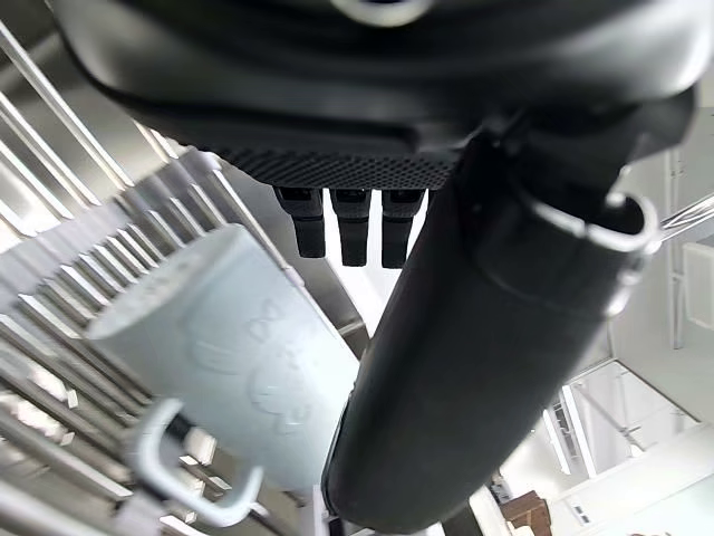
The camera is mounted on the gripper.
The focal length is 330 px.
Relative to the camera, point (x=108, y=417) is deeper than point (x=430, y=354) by 7 centimeters.
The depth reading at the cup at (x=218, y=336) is 13 centimeters.
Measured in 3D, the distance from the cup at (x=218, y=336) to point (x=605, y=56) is 13 centimeters.
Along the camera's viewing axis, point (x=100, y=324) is 13 centimeters out.
